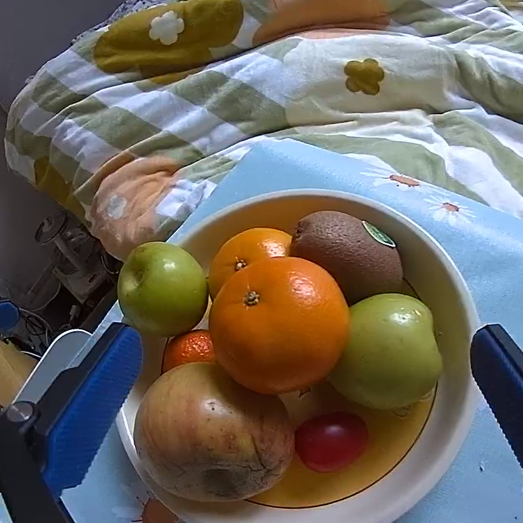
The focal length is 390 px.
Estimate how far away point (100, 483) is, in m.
0.188
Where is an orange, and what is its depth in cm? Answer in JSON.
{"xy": [278, 316], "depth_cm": 13.8}
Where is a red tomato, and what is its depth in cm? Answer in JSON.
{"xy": [332, 439], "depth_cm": 15.9}
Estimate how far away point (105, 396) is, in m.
0.084
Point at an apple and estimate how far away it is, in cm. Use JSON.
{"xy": [162, 284], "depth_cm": 18.6}
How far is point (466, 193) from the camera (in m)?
0.417
